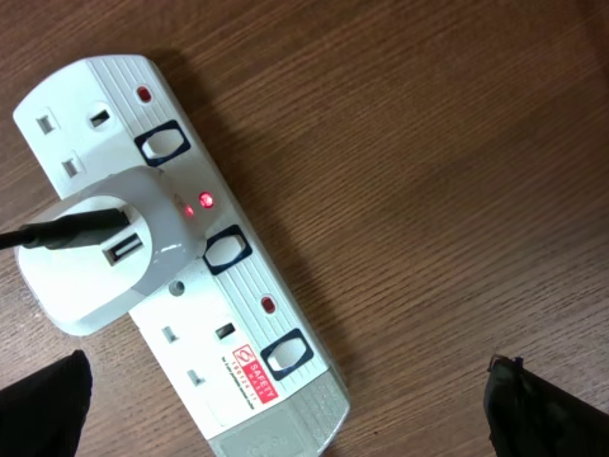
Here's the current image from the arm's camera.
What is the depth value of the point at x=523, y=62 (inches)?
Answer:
The point at x=523, y=62 sits about 7.6 inches away.
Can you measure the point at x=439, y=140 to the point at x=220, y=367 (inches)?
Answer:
Roughly 5.7 inches.
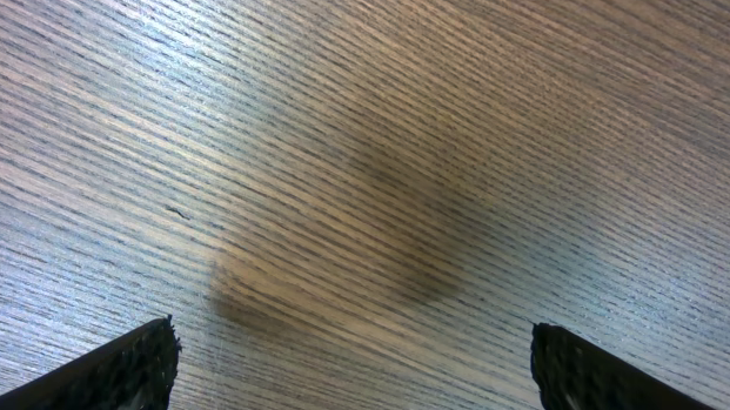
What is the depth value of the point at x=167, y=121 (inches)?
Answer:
The point at x=167, y=121 sits about 4.1 inches away.
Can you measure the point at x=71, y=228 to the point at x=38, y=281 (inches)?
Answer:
Roughly 0.7 inches.
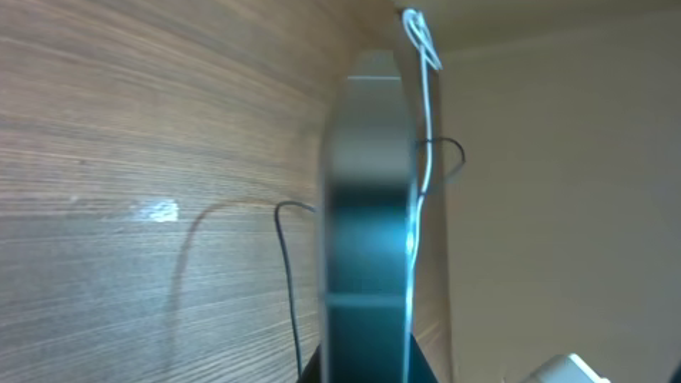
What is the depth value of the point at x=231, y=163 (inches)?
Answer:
The point at x=231, y=163 sits about 17.9 inches away.
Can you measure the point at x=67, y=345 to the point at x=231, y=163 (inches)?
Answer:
Roughly 8.1 inches.
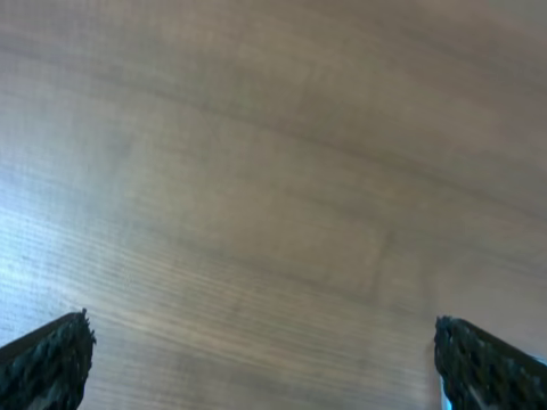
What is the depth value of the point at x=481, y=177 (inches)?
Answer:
The point at x=481, y=177 sits about 11.0 inches away.
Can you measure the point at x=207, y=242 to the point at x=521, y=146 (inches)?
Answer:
Roughly 10.6 inches.
